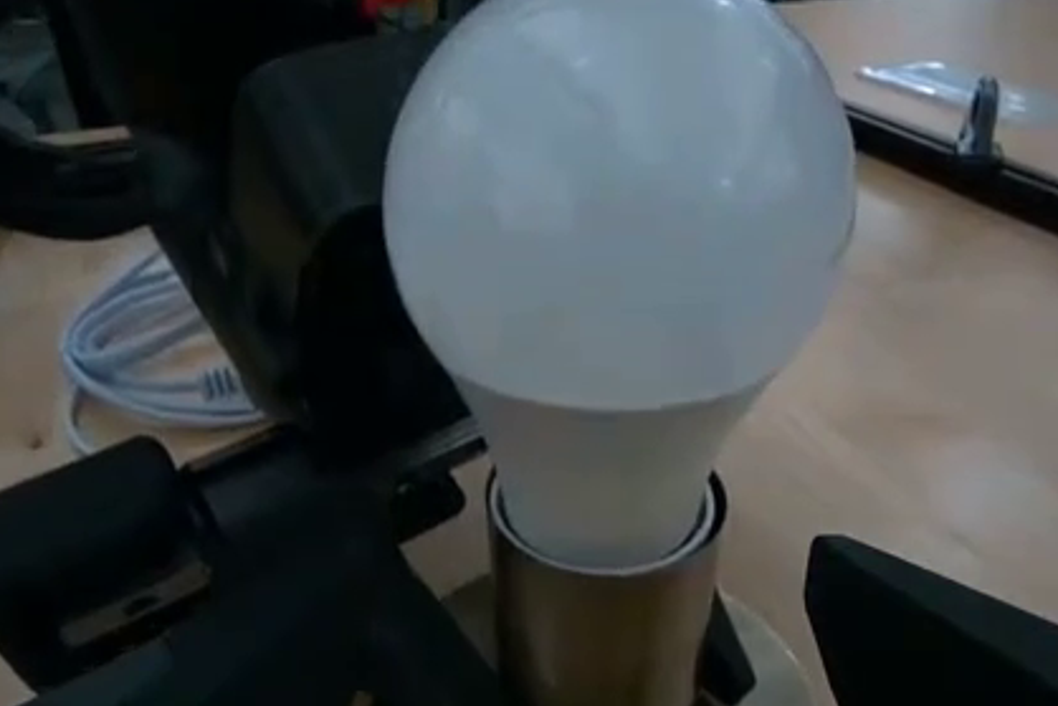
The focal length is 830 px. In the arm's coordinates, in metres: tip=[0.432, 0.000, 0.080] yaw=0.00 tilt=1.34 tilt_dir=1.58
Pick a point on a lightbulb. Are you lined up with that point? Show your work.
Lightbulb: pixel (618, 241)
Going straight down, the gripper lands: below the picture
Gap right in the picture: about 0.004 m
Gap up in the picture: about 0.006 m
Picture right, in the arm's axes = (cos(yaw), sin(yaw)) = (cos(0.00), sin(0.00)) = (1.000, 0.000)
Picture up, in the arm's axes = (-sin(yaw), cos(yaw)) = (0.000, 1.000)
Move = gap right * picture right + gap up * picture up = 0.004 * (1.000, 0.000) + 0.006 * (0.000, 1.000) = (0.004, 0.006) m
Goal = tip + move = (0.432, 0.000) + (0.004, 0.006) = (0.436, 0.006) m
Length of the move = sqrt(0.004^2 + 0.006^2) = 0.007 m
Lined up (within 0.02 m)? 0.007 < 0.02, so yes
